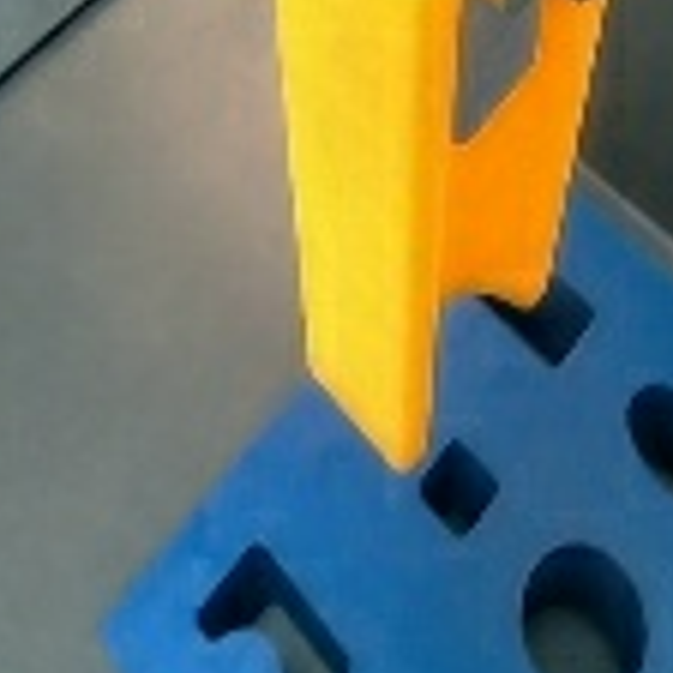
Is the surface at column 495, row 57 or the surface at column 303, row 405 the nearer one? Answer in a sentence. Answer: Between the surface at column 303, row 405 and the surface at column 495, row 57, the nearer to the camera turns out to be the surface at column 495, row 57.
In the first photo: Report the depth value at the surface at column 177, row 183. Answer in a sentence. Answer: The surface at column 177, row 183 lies at roughly 47.7 cm from the camera.
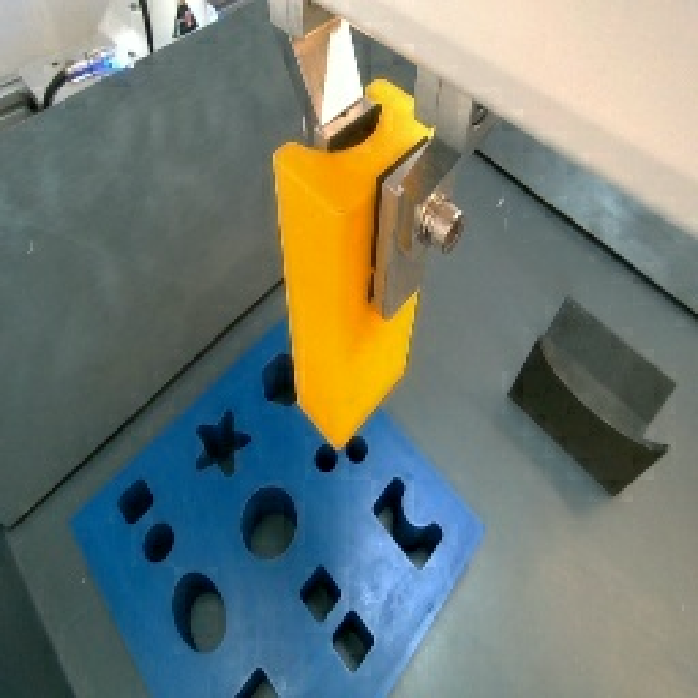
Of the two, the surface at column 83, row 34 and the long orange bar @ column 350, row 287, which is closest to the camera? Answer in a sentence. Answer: Depth-wise, of the surface at column 83, row 34 and the long orange bar @ column 350, row 287, the nearer is the long orange bar @ column 350, row 287.
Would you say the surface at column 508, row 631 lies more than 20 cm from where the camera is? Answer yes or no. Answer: yes
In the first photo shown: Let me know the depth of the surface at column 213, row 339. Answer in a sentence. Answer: The surface at column 213, row 339 appears at a camera distance of 43.9 cm.
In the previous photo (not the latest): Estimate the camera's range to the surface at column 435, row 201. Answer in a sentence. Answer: The surface at column 435, row 201 has a depth from the camera of 13.6 cm.
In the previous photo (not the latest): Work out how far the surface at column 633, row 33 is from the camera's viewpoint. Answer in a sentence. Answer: Seen from the camera, the surface at column 633, row 33 lies at a depth of 41.3 cm.
